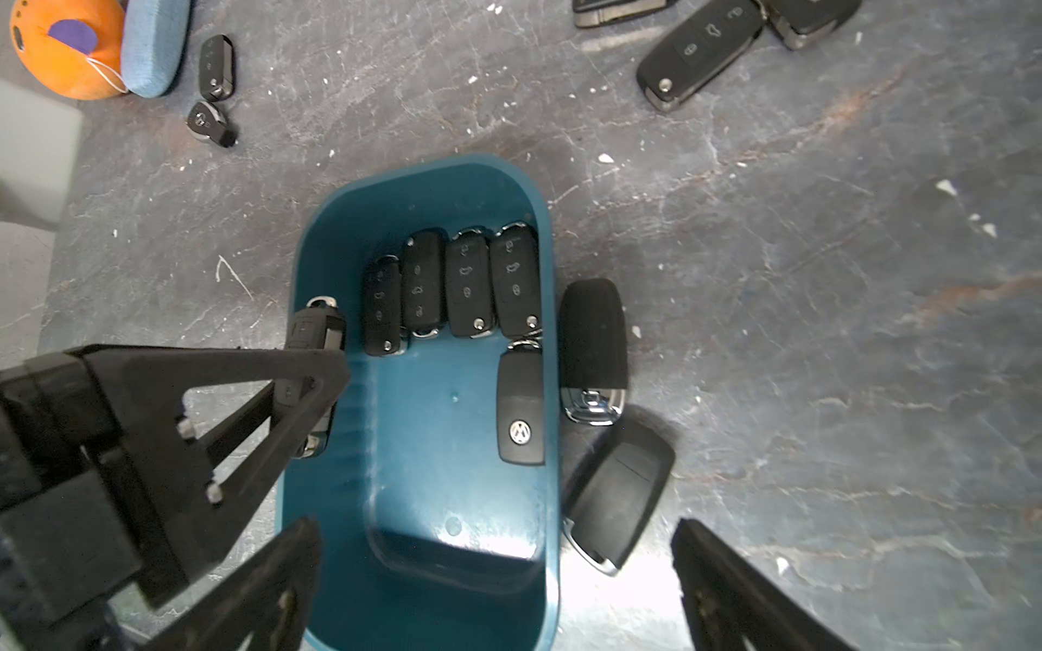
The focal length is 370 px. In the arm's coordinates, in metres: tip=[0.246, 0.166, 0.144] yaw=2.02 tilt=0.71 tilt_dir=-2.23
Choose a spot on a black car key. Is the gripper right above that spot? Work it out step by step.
Black car key: pixel (468, 283)
Where the gripper would land: (582, 453)
Error right in the picture ~ -0.068 m
Error up in the picture ~ 0.097 m
Picture right, in the arm's axes = (cos(yaw), sin(yaw)) = (cos(2.02), sin(2.02)) = (-0.434, 0.901)
Picture up, in the arm's axes = (-sin(yaw), cos(yaw)) = (-0.901, -0.434)
Move = error right * picture right + error up * picture up = -0.068 * (-0.434, 0.901) + 0.097 * (-0.901, -0.434) = (-0.058, -0.103) m
New position = tip + move = (0.246, 0.166) + (-0.058, -0.103) = (0.188, 0.063) m
Length of the move = sqrt((-0.058)**2 + (-0.103)**2) = 0.118 m
Lined up (within 0.02 m)? 0.118 >= 0.02, so no
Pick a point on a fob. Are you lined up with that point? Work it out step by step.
Fob: pixel (515, 247)
Where the gripper would land: (582, 453)
Error right in the picture ~ -0.035 m
Error up in the picture ~ 0.116 m
Picture right, in the arm's axes = (cos(yaw), sin(yaw)) = (cos(2.02), sin(2.02)) = (-0.434, 0.901)
Picture up, in the arm's axes = (-sin(yaw), cos(yaw)) = (-0.901, -0.434)
Move = error right * picture right + error up * picture up = -0.035 * (-0.434, 0.901) + 0.116 * (-0.901, -0.434) = (-0.089, -0.082) m
New position = tip + move = (0.246, 0.166) + (-0.089, -0.082) = (0.157, 0.084) m
Length of the move = sqrt((-0.089)**2 + (-0.082)**2) = 0.121 m
Lined up (within 0.02 m)? 0.121 >= 0.02, so no
